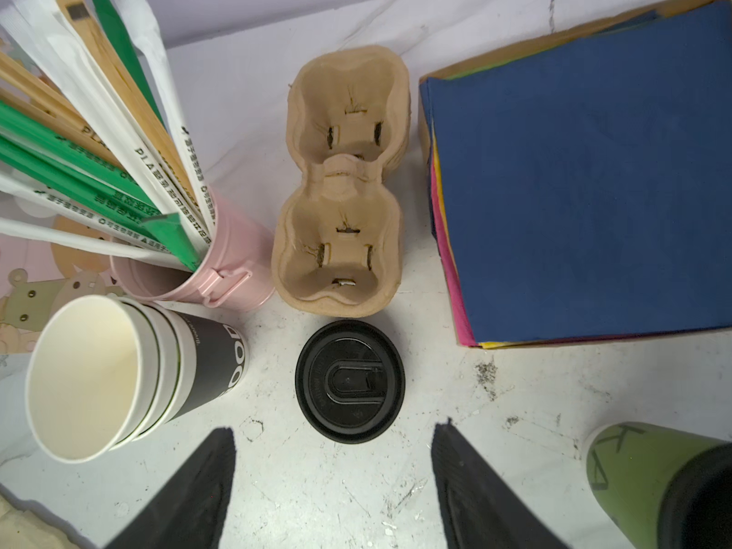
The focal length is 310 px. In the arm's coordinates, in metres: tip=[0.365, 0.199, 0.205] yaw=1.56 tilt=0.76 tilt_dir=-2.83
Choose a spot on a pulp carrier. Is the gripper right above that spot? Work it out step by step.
Pulp carrier: pixel (342, 190)
Spot straight below the gripper: (388, 391)
Gap right in the picture: about -0.029 m
Gap up in the picture: about 0.147 m
Picture right, in the arm's axes = (cos(yaw), sin(yaw)) = (cos(1.56), sin(1.56)) = (0.011, 1.000)
Picture up, in the arm's axes = (-sin(yaw), cos(yaw)) = (-1.000, 0.011)
Move = gap right * picture right + gap up * picture up = -0.029 * (0.011, 1.000) + 0.147 * (-1.000, 0.011) = (-0.147, -0.027) m
Goal = tip + move = (0.365, 0.199) + (-0.147, -0.027) = (0.218, 0.172) m
Length of the move = sqrt((-0.147)^2 + (-0.027)^2) = 0.149 m
Lined up (within 0.02 m)? 0.149 >= 0.02, so no
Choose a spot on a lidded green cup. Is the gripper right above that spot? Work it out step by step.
Lidded green cup: pixel (637, 479)
Spot straight below the gripper: (388, 391)
Gap right in the picture: about 0.133 m
Gap up in the picture: about -0.035 m
Picture right, in the arm's axes = (cos(yaw), sin(yaw)) = (cos(1.56), sin(1.56)) = (0.011, 1.000)
Picture up, in the arm's axes = (-sin(yaw), cos(yaw)) = (-1.000, 0.011)
Move = gap right * picture right + gap up * picture up = 0.133 * (0.011, 1.000) + (-0.035) * (-1.000, 0.011) = (0.036, 0.133) m
Goal = tip + move = (0.365, 0.199) + (0.036, 0.133) = (0.401, 0.332) m
Length of the move = sqrt(0.036^2 + 0.133^2) = 0.138 m
Lined up (within 0.02 m)? 0.138 >= 0.02, so no
